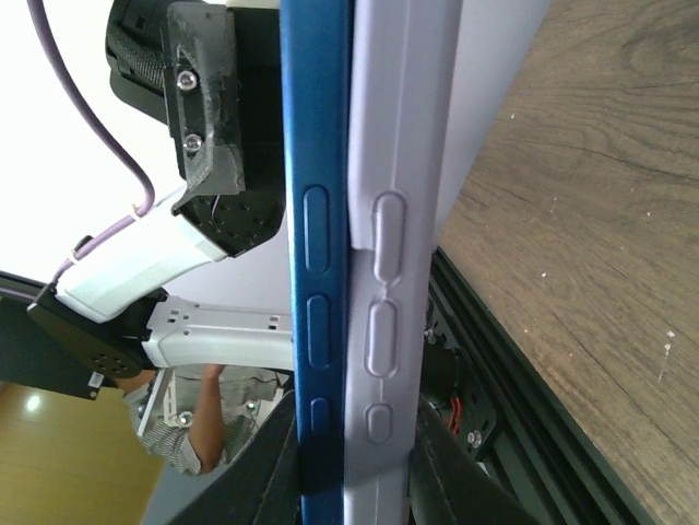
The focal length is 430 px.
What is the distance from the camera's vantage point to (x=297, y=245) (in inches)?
2.60

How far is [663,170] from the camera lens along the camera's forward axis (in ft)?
1.01

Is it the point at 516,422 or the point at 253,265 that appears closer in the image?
the point at 516,422

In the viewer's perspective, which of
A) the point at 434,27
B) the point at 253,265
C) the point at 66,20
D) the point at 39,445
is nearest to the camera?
the point at 434,27

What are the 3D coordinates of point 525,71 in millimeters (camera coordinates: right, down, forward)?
(238, -254, 562)

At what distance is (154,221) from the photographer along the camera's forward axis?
0.32 metres

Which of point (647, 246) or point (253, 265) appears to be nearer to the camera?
point (647, 246)

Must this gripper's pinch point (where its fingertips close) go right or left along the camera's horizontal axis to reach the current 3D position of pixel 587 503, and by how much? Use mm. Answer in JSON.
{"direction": "right", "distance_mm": 159}

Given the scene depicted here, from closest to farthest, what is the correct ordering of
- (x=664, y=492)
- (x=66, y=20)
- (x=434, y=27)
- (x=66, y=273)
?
(x=434, y=27) < (x=664, y=492) < (x=66, y=273) < (x=66, y=20)

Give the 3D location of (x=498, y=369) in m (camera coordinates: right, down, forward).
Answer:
(0.150, 0.106, 0.421)

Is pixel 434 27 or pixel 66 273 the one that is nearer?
pixel 434 27

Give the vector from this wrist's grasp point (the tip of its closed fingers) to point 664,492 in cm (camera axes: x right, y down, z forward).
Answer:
(17.8, 9.6, 14.4)

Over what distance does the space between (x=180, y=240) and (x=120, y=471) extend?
3.39m

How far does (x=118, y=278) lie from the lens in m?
0.36

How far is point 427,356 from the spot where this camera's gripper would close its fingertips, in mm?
380

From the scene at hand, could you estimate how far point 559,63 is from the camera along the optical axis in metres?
0.49

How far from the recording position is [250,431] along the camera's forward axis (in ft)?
4.48

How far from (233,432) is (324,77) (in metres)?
1.45

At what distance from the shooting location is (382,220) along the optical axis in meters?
0.06

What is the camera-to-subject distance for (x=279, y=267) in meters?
0.75

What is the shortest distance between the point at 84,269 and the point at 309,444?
35.6cm

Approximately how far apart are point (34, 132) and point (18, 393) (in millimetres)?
3185

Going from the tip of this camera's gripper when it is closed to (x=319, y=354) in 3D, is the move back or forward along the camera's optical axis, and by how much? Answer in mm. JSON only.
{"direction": "back", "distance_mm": 23}

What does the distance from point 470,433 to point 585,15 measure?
466 millimetres

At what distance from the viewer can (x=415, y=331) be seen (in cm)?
6.9

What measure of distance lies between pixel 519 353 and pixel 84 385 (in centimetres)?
83.3

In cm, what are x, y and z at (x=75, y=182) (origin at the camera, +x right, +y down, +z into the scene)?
(-41.8, -12.4, 65.0)
